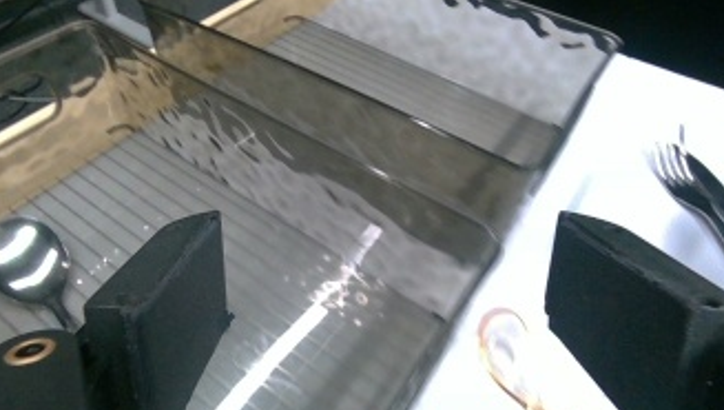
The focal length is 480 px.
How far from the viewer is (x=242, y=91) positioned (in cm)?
29.0

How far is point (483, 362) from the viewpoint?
0.769 ft

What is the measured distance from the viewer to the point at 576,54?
0.316 meters

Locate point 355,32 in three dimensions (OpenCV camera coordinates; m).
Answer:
(-0.006, -0.145, 0.406)

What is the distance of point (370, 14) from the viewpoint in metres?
0.387

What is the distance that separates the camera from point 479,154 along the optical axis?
21.7cm

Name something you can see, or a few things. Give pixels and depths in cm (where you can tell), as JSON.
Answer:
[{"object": "clear bowl", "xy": [342, 329]}, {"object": "metal spoon", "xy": [23, 255], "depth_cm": 22.9}, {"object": "brown-handled fork", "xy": [700, 196], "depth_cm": 31.5}]

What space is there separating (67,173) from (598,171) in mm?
343

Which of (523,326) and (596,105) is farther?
(596,105)

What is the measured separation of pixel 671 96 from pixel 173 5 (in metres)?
0.379

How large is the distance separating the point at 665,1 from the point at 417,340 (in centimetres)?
55.1

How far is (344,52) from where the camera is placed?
0.398 m

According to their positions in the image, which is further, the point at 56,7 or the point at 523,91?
the point at 56,7

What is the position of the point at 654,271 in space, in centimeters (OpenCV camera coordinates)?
(4.5, 1.0, 7.5)

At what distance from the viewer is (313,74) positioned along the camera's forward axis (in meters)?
0.250

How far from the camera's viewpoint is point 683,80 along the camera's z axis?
1.315 ft

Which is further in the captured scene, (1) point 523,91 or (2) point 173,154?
(1) point 523,91

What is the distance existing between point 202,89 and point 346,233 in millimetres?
105
